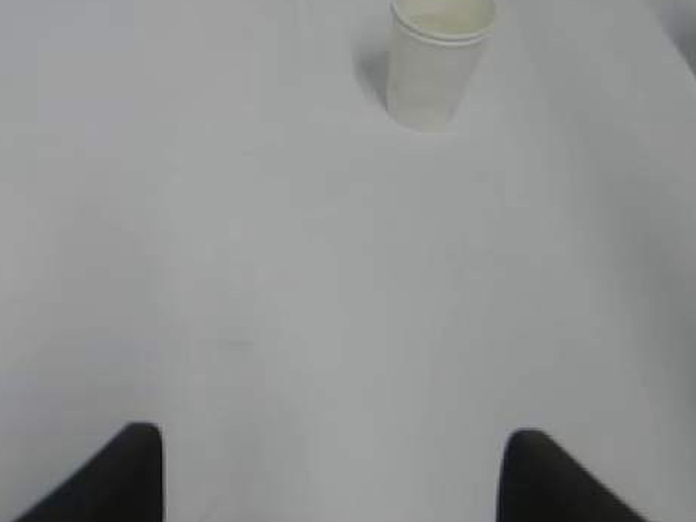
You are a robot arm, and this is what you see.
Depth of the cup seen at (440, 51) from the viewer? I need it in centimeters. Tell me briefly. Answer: 48.0 centimetres, roughly.
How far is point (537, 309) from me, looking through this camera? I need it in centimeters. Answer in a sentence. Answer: That's 44.1 centimetres.
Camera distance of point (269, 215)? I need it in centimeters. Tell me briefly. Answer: 46.7 centimetres from the camera.
